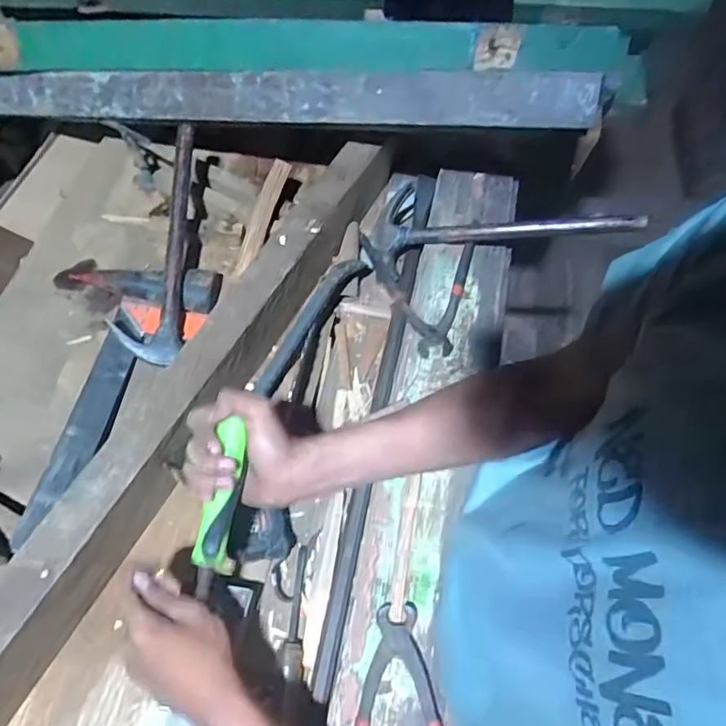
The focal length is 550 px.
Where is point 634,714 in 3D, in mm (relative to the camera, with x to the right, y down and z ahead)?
(114, 148, 232)

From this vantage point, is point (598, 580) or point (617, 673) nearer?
point (617, 673)

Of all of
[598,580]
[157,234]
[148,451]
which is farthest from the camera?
[157,234]

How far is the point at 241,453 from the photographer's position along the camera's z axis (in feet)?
1.496

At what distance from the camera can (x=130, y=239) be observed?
72.6 cm

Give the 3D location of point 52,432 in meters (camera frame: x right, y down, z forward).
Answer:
(-0.343, 0.077, 0.609)

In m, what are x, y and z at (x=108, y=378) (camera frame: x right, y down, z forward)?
(-0.289, 0.018, 0.626)

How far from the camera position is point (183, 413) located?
1.687ft

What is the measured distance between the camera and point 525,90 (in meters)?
0.553

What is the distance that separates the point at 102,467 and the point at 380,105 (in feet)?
1.559

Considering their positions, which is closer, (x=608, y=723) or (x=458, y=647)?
(x=608, y=723)

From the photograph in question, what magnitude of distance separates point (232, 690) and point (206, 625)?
0.173 ft

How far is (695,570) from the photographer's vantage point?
0.741 feet

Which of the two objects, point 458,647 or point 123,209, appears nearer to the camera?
point 458,647

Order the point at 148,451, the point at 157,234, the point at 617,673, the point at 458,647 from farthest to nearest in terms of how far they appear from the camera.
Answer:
the point at 157,234
the point at 148,451
the point at 458,647
the point at 617,673

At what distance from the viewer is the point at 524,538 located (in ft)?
1.198

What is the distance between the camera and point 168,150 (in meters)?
0.831

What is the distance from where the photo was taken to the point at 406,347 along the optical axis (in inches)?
25.41

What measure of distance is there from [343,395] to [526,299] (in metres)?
1.136

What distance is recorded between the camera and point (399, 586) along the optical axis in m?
0.512

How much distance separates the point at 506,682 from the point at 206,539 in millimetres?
249

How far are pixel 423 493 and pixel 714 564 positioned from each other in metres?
0.350

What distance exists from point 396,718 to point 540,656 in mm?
216
